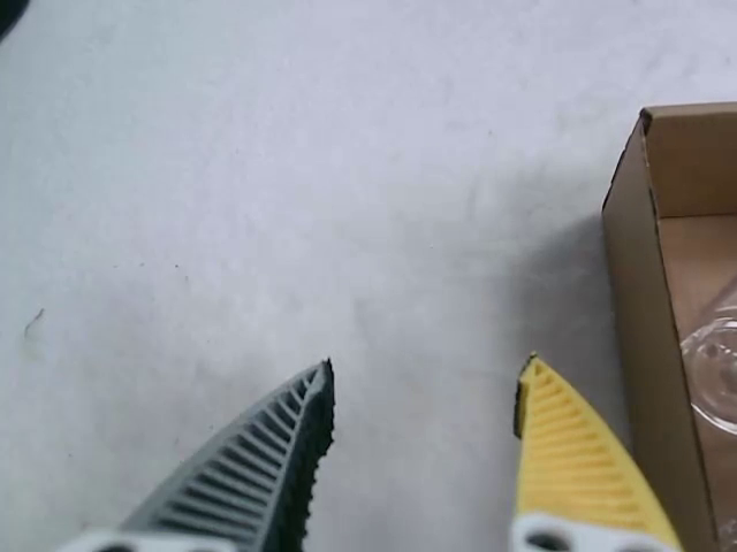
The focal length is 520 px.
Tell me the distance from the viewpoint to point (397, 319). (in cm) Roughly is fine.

Point (397, 319) sits about 19cm away.

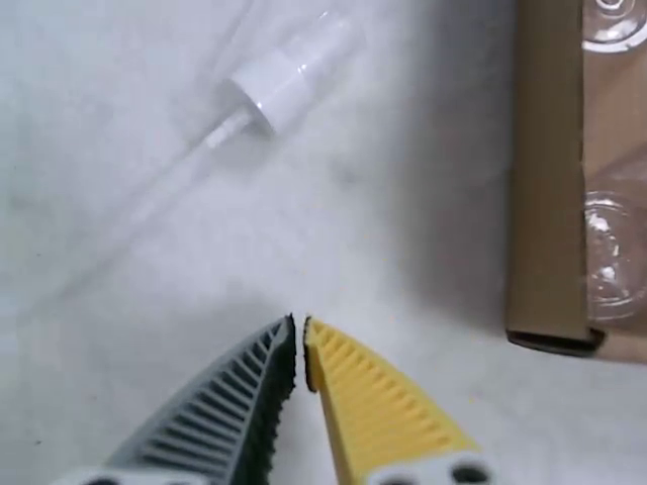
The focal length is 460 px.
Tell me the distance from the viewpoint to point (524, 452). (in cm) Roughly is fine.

Point (524, 452) sits about 14cm away.

